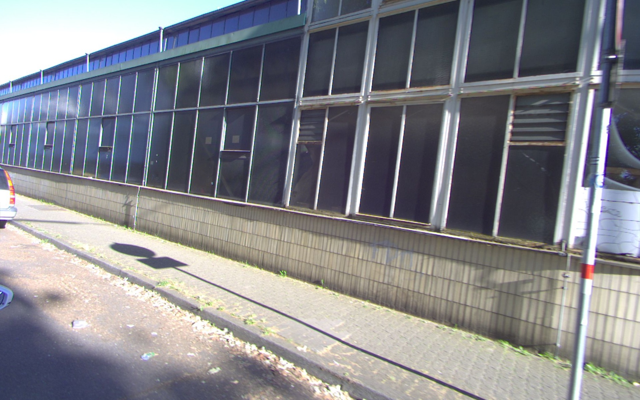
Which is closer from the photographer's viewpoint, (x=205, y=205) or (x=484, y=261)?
(x=484, y=261)

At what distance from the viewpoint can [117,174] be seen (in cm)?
968

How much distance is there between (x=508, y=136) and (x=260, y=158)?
4.18 m

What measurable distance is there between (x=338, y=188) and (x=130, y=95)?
273 inches

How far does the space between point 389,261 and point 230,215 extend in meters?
3.47

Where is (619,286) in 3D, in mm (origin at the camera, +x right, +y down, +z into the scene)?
(3052, 766, 3363)

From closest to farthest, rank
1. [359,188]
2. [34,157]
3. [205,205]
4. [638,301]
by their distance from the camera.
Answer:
[638,301] < [359,188] < [205,205] < [34,157]

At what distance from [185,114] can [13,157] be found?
536 inches

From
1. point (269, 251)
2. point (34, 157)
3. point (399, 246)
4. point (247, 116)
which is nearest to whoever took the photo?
point (399, 246)

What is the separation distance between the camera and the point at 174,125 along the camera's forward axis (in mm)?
8178

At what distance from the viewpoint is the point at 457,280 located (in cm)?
418

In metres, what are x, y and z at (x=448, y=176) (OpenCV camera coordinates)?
(1.71, -0.42, 4.42)

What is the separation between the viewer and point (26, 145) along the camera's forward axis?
1432 cm

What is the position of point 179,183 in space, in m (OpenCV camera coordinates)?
(-3.37, -0.59, 7.81)

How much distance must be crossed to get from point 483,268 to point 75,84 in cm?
1418

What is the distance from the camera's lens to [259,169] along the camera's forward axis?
638 centimetres

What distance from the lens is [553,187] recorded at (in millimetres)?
3757

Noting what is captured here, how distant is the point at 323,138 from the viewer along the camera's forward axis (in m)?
5.53

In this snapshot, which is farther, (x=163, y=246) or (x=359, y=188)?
(x=163, y=246)

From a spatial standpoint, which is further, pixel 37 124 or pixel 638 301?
pixel 37 124

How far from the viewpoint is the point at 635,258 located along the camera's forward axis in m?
3.42

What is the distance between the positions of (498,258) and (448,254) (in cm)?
57

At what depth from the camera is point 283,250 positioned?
19.1 ft
